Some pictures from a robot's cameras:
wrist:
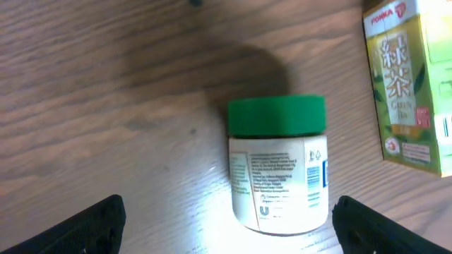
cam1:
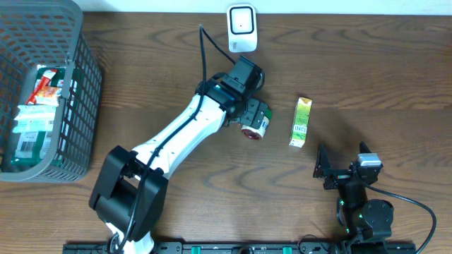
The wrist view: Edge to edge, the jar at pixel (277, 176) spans 63 millimeters.
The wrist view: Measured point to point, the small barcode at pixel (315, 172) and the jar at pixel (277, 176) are 23 millimeters apart.
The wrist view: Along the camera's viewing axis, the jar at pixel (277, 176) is 134 millimeters out.
